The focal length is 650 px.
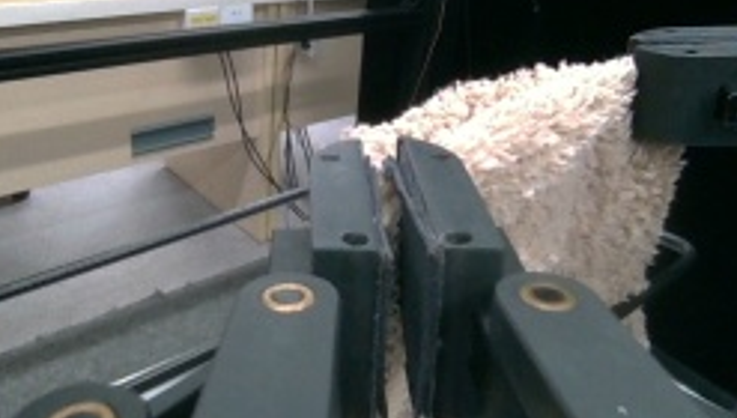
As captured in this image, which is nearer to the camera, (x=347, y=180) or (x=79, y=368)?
(x=347, y=180)

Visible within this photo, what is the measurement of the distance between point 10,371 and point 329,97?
0.997 m

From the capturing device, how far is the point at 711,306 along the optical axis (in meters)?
1.250

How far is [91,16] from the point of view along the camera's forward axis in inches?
46.52

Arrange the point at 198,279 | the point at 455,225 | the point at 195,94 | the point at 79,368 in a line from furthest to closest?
1. the point at 198,279
2. the point at 195,94
3. the point at 79,368
4. the point at 455,225

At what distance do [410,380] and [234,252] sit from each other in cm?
170.6

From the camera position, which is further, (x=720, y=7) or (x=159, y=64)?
(x=159, y=64)

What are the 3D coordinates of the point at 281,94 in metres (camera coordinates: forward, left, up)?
(1.614, 0.221, 0.291)

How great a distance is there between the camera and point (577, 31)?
1.358 m

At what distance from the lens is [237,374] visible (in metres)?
0.061

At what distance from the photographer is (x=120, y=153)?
4.610 ft

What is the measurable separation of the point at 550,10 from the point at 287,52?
61.9 centimetres

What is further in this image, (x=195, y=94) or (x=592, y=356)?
(x=195, y=94)

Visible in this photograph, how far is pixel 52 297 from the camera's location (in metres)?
1.490

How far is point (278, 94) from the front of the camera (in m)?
1.611

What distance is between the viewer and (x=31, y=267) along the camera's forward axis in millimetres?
1586

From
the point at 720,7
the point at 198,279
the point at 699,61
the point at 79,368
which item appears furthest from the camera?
the point at 198,279

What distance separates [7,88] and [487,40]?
1012 millimetres

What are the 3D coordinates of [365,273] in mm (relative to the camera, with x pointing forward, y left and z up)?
(81, 1, -8)

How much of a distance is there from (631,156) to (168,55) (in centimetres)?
95.2

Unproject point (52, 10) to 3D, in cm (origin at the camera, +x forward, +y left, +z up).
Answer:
(112.3, 58.4, 36.5)

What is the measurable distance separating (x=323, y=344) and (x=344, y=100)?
1.744 metres

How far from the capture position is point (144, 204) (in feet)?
6.252
